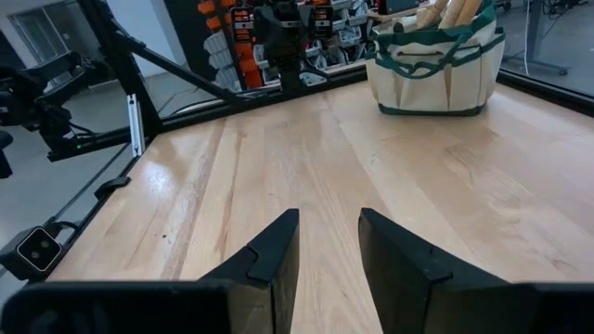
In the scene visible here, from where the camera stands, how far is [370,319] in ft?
0.651

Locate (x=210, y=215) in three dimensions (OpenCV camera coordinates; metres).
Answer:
(-0.098, 0.052, 0.330)

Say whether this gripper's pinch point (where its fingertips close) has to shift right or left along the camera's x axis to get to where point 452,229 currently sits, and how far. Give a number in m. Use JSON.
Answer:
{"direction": "right", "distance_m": 0.116}

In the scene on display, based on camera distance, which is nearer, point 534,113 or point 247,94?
point 534,113

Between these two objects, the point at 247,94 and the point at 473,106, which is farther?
the point at 247,94

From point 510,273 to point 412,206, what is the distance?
9.1 centimetres

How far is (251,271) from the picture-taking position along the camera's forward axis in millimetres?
61

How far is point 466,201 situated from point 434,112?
186 millimetres

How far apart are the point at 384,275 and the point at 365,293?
150 millimetres

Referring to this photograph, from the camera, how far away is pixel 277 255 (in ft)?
0.226

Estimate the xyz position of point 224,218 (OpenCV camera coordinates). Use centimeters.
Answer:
(-8.0, 5.4, 32.0)

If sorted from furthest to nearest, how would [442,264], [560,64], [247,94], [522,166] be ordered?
[560,64]
[247,94]
[522,166]
[442,264]

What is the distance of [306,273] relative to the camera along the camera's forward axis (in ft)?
0.788

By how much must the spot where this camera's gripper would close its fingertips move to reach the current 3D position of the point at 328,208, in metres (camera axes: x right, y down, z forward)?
(0.018, 0.021, 0.189)

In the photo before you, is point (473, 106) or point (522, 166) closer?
point (522, 166)

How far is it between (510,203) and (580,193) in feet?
0.183

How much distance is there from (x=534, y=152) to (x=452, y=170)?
0.085 m

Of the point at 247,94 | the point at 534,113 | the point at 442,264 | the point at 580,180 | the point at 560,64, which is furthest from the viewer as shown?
the point at 560,64

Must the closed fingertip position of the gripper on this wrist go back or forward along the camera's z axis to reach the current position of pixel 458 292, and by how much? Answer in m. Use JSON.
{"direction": "back", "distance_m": 0.059}

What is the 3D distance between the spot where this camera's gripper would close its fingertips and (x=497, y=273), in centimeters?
17.0

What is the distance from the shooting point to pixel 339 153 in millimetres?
378

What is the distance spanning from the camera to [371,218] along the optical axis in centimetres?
9.4

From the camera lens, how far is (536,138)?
321 millimetres

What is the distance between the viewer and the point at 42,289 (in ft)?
0.114

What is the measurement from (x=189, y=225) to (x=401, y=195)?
0.731 feet

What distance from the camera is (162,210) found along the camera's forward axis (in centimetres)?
36.0

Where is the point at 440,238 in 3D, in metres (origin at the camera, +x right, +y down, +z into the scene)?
(0.114, 0.057, 0.240)
